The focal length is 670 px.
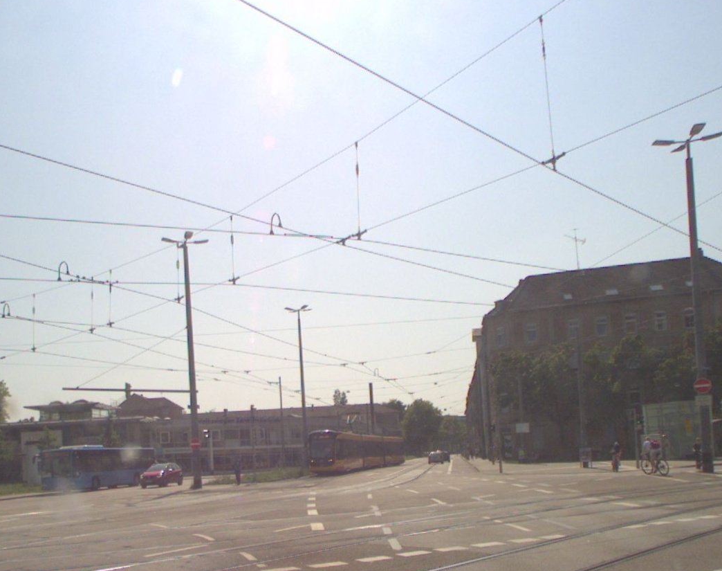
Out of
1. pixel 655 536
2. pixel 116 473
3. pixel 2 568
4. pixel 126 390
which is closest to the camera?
pixel 2 568

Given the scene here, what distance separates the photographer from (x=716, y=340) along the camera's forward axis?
6179 cm

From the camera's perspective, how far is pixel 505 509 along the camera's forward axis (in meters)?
16.0

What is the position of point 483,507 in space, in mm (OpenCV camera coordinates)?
(3014, 5469, 16840)

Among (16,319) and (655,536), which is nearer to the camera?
(655,536)

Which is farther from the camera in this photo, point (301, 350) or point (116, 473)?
point (301, 350)

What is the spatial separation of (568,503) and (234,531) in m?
8.78

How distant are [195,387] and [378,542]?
88.2 feet

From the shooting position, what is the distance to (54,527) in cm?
1511

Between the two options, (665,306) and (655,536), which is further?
(665,306)

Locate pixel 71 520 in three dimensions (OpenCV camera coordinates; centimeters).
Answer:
(-814, 635, 1698)

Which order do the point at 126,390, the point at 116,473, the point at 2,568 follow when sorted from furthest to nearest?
the point at 116,473
the point at 126,390
the point at 2,568

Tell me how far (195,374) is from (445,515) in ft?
77.8

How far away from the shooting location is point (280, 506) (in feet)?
63.7

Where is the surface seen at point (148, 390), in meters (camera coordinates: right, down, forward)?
(-12.01, 5.59, 35.98)

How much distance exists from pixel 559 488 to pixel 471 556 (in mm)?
15531

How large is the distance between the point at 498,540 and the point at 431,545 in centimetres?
111

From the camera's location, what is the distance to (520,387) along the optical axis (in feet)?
210

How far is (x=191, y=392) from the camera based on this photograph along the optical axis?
35.7 meters

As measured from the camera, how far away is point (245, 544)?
34.6 ft

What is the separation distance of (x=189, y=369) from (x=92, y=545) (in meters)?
25.3

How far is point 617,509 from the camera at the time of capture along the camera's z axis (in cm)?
1527

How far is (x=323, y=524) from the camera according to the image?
1346 centimetres
